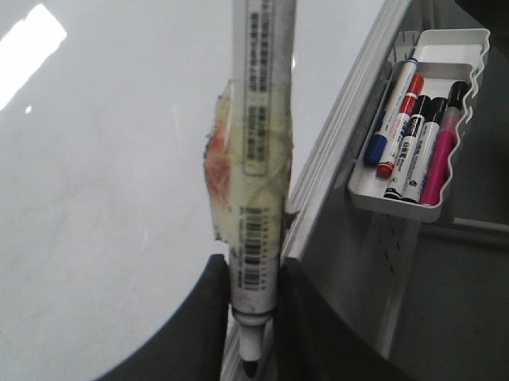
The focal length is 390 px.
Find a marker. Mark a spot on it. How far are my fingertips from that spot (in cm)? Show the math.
Where the fingertips would meet: pixel (253, 286), depth ≈ 11.6 cm
Marker: pixel (259, 150), depth ≈ 8.5 cm
Ahead = object depth - fingertip depth = 8.5 - 11.6 = -3.1 cm
Right of the fingertips ≈ 0.1 cm
Down from the fingertips ≈ -3.8 cm
Total distance = √(ahead² + right² + down²) = √((-3.1)² + 0.1² + (-3.8)²) = 4.9 cm
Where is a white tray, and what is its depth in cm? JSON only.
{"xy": [396, 206], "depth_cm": 36.8}
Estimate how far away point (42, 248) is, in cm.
16.1
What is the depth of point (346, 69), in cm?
26.6
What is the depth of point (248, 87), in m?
0.081
